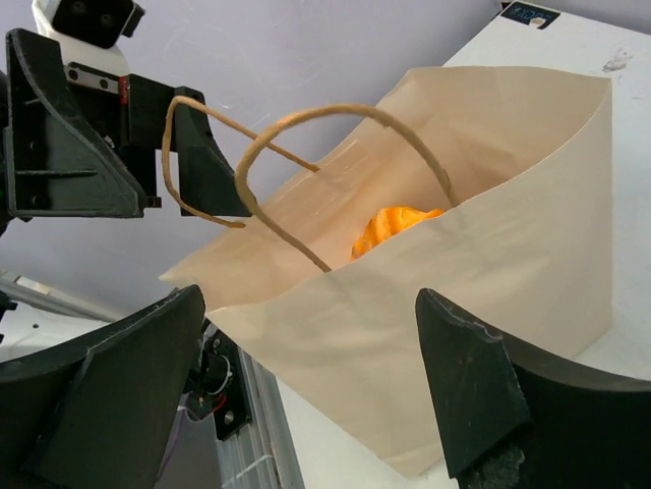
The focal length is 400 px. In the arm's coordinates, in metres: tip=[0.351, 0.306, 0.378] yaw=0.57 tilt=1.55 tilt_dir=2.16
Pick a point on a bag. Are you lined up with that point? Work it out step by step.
Bag: pixel (525, 282)
Where the gripper would land if lowered vertically: (529, 454)
Offset right in the image: about 0.060 m
Offset up in the image: about 0.071 m
Image right, in the arm's axes = (cos(yaw), sin(yaw)) = (cos(0.57), sin(0.57)) = (0.842, 0.540)
Image up, in the arm's axes = (-sin(yaw), cos(yaw)) = (-0.540, 0.842)
Move = offset right * image right + offset up * image up = 0.060 * (0.842, 0.540) + 0.071 * (-0.540, 0.842) = (0.012, 0.092) m
Goal = tip + move = (0.351, 0.306) + (0.012, 0.092) = (0.363, 0.398) m
Length of the move = sqrt(0.012^2 + 0.092^2) = 0.093 m
Lined up (within 0.02 m)? 0.093 >= 0.02, so no
